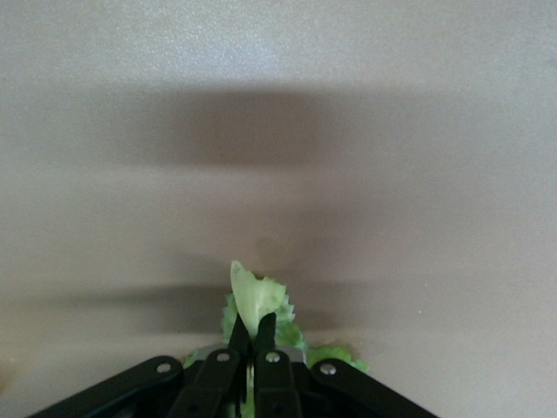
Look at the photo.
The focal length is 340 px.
Question: need distance the point at (197, 112) to the point at (171, 96)
Measure in metres. Return JSON.
Answer: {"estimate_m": 0.012}

Question: How far into the scene is the point at (171, 96), counting from the camera? Measure in metres. Return JSON.
Answer: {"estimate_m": 0.133}

Question: Tell me the distance between the camera and the point at (271, 239). Measure in metres. Return JSON.
Answer: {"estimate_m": 0.158}

Question: So how far away from us is the point at (470, 223) in this picture? Measure in metres. Return JSON.
Answer: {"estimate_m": 0.163}

Question: the depth at the point at (385, 286)? Measure in metres. Return JSON.
Answer: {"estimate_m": 0.173}

